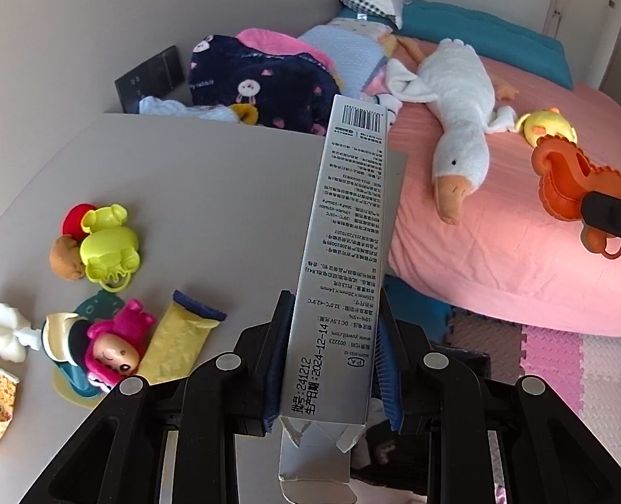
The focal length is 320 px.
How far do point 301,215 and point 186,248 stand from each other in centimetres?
10.5

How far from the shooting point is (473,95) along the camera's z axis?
0.771 m

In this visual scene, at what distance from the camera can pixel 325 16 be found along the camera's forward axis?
1.255 metres

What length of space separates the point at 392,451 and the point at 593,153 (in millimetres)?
1242

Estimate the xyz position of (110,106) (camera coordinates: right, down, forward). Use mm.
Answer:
(-355, -243, 441)

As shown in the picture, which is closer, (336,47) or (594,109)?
(336,47)

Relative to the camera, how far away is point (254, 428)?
6.8cm

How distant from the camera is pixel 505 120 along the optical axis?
2.738ft

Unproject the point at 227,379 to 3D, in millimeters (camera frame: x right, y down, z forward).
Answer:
(-21, 31, 74)

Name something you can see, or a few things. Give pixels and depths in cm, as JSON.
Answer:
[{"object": "lime plastic toy", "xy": [107, 243], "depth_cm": 23.1}, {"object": "crumpled yellow wrapper", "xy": [181, 341], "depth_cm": 19.0}, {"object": "slim silver cardboard box", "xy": [341, 262], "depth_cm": 10.6}, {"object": "grey table", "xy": [187, 189], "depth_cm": 30.6}, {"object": "pink-haired doll", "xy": [116, 348], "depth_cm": 17.2}]

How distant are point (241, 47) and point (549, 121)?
919 millimetres

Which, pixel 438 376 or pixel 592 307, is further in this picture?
pixel 592 307

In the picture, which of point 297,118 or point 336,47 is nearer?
point 297,118

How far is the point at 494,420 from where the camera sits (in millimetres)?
62

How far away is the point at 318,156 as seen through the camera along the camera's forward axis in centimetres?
33.2

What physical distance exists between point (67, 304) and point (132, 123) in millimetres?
289

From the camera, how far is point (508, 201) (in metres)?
0.683

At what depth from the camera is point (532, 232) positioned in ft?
2.208
